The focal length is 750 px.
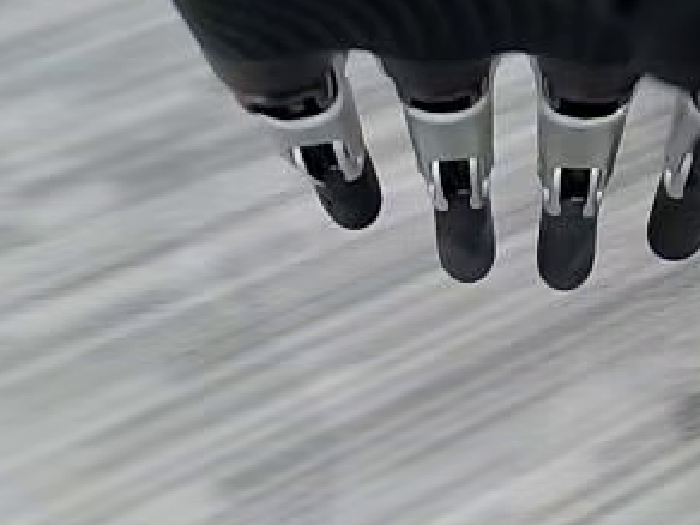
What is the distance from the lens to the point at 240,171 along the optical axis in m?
0.674

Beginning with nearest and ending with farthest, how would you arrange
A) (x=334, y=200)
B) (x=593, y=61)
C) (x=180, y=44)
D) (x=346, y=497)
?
(x=593, y=61) → (x=334, y=200) → (x=346, y=497) → (x=180, y=44)

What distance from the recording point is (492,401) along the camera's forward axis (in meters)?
0.565

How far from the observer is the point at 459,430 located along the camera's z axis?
0.559m

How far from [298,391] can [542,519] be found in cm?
21.5

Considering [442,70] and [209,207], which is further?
[209,207]

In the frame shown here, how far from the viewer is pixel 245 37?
0.086 meters

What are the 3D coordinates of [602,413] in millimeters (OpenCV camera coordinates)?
(196, 119, 548)

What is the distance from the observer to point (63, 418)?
606mm

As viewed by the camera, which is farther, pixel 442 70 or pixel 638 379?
pixel 638 379

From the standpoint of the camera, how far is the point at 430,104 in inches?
5.33

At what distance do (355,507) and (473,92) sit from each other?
46.5cm

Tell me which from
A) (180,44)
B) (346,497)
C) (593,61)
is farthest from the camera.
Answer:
(180,44)

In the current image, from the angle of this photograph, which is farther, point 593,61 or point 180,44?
point 180,44

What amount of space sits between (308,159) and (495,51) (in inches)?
2.89

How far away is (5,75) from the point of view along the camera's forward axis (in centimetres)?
73.8

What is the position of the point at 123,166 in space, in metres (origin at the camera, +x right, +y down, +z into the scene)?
(-0.182, -0.074, 0.687)

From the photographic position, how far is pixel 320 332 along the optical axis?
60.7 cm

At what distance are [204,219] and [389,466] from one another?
25.8 cm

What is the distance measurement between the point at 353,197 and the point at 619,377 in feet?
1.473

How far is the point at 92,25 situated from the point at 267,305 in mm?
309

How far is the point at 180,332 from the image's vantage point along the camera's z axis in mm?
622

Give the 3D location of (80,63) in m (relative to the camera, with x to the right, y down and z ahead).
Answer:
(-0.223, -0.165, 0.734)
